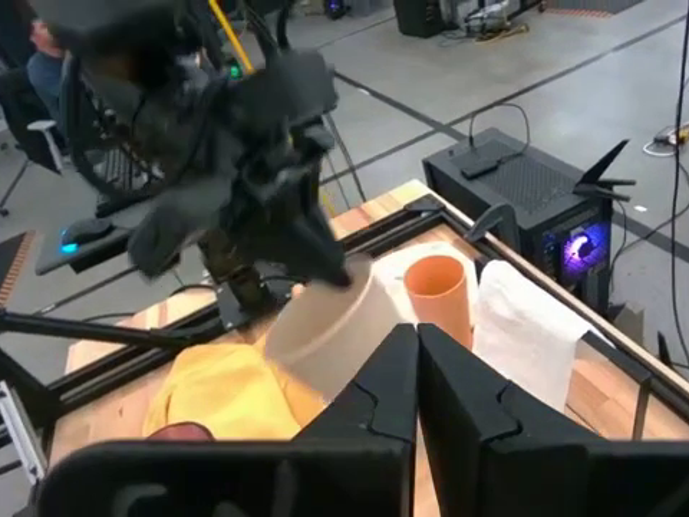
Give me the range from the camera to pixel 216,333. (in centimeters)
80.0
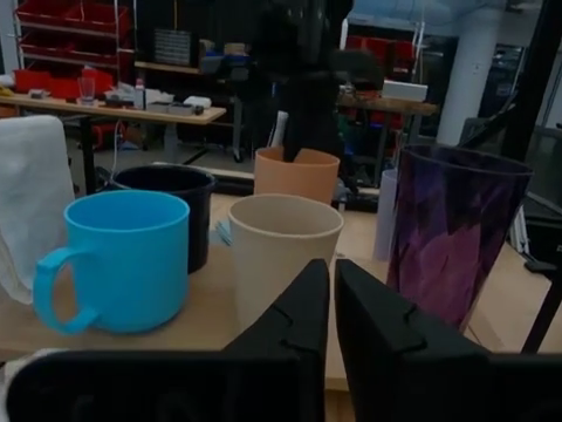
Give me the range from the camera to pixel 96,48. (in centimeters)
512.5
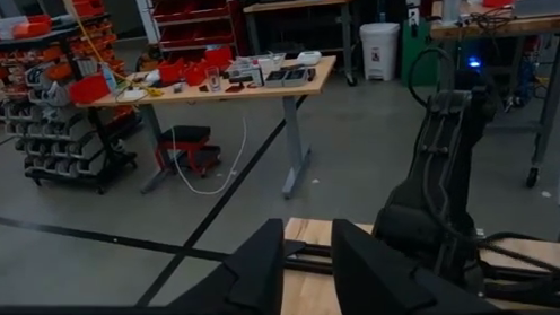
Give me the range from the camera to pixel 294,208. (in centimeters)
262.6
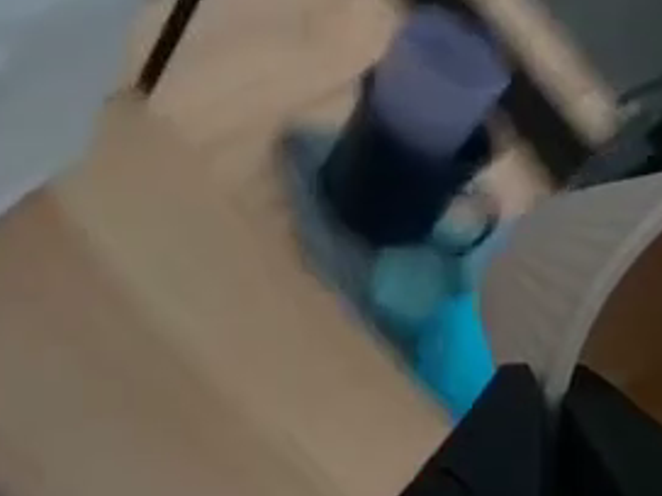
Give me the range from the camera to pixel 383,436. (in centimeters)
44.0
